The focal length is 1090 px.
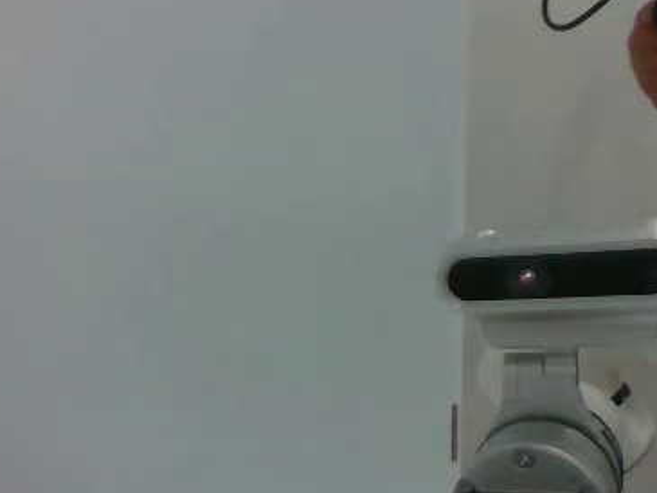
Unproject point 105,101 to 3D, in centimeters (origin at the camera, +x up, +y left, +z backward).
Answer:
(10.8, 16.6, -81.7)

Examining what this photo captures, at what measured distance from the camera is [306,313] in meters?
0.791

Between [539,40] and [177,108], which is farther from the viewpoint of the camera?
[539,40]

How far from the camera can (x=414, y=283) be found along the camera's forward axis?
30.81 inches

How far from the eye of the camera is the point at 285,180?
0.796 metres

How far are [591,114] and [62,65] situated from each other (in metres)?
0.958

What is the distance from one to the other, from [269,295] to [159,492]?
16.9 centimetres

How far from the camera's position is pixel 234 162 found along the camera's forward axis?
2.626 feet

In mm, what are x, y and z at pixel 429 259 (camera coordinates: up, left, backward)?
(-10, -71, -782)

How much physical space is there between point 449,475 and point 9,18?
1.553 ft

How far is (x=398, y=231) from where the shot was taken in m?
0.785

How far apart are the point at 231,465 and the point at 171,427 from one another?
5.2cm

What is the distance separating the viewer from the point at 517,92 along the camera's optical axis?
5.268 ft

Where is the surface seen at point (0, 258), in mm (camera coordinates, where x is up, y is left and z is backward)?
(-9, 248, -824)

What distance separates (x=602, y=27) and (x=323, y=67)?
905 millimetres

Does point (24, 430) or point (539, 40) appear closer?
point (24, 430)

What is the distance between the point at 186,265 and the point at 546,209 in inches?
35.51

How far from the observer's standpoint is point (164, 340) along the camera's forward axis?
803mm

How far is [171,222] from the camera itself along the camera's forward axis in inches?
31.70

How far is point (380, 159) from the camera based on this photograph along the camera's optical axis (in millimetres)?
789
